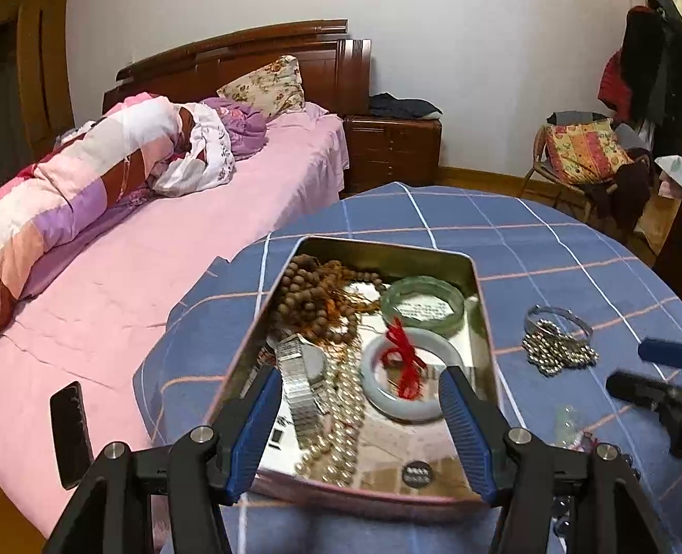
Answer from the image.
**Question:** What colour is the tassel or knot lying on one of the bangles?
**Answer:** Red

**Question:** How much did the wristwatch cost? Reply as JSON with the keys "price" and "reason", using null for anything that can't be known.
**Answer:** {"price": null, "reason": "The photo doesn't show what the watch cost."}

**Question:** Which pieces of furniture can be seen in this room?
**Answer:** Bed, bedside cabinet, chair, cloth-covered table

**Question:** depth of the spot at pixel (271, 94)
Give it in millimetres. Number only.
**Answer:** 1452

